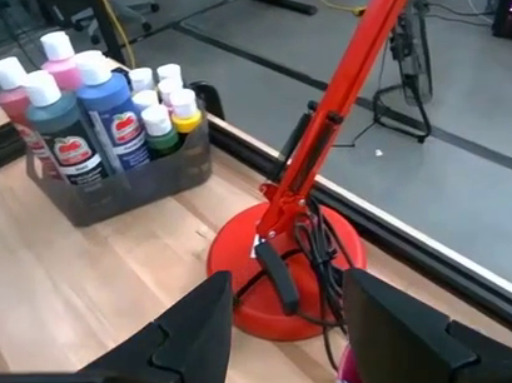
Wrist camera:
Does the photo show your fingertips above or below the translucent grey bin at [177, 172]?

Below.

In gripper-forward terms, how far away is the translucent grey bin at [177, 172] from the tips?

Approximately 35.3 centimetres.

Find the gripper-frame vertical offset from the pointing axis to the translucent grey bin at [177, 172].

6.2 centimetres down.

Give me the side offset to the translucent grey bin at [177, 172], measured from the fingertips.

10.1 centimetres to the left.

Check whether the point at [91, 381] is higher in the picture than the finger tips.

No.

